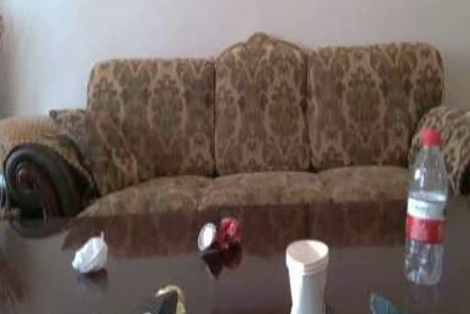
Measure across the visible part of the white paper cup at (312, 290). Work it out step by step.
Real span ≈ 4.5 cm
Opposite edges: (292, 290), (324, 290)
Span in pixels = 324 - 292 = 32 px
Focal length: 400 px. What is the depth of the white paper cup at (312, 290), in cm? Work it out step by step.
Distance from the camera = focal length * real span / span in pixels = 400 * 4.5 / 32 = 56.2 cm
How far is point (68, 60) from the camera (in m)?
2.533
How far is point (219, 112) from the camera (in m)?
2.232
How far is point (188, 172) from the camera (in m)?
2.201
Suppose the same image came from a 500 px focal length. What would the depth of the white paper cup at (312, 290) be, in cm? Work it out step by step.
Distance from the camera = focal length * real span / span in pixels = 500 * 4.5 / 32 = 70.3 cm
